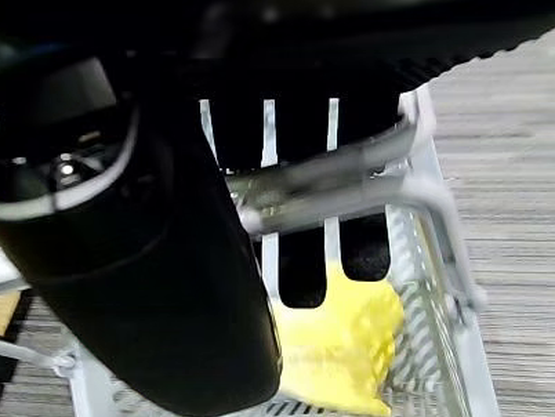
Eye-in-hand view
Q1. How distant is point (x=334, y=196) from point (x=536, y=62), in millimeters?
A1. 1033

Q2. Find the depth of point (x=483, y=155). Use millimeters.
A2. 797

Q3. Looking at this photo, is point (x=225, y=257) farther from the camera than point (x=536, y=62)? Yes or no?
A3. No.

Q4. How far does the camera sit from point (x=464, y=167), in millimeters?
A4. 787

